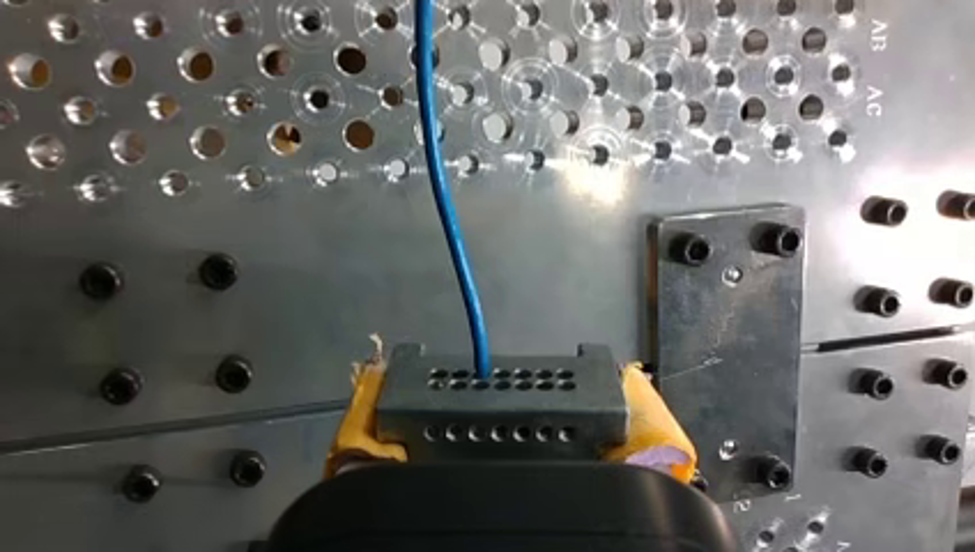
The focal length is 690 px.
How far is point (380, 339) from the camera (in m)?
0.207
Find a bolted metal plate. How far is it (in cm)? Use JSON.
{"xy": [725, 284], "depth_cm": 22.0}
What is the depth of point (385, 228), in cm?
20.1
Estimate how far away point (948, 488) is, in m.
0.263
